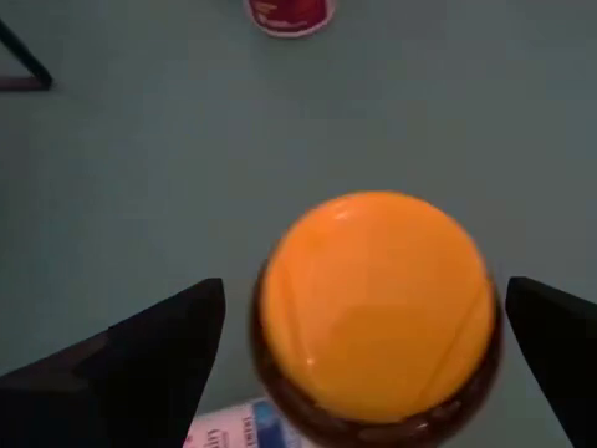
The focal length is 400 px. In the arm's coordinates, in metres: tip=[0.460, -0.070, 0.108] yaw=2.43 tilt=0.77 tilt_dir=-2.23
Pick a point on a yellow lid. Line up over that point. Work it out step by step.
Yellow lid: pixel (372, 299)
Spot straight below the gripper: (367, 297)
Offset right in the picture ~ -0.001 m
Offset up in the picture ~ -0.007 m
Picture right, in the arm's axes = (cos(yaw), sin(yaw)) = (cos(2.43), sin(2.43)) = (-0.757, 0.653)
Picture up, in the arm's axes = (-sin(yaw), cos(yaw)) = (-0.653, -0.757)
Move = offset right * picture right + offset up * picture up = -0.001 * (-0.757, 0.653) + (-0.007) * (-0.653, -0.757) = (0.005, 0.005) m
New position = tip + move = (0.460, -0.070) + (0.005, 0.005) = (0.465, -0.065) m
Distance to move = sqrt(0.005**2 + 0.005**2) = 0.007 m
Lined up before the move (within 0.02 m)? 0.007 < 0.02, so yes
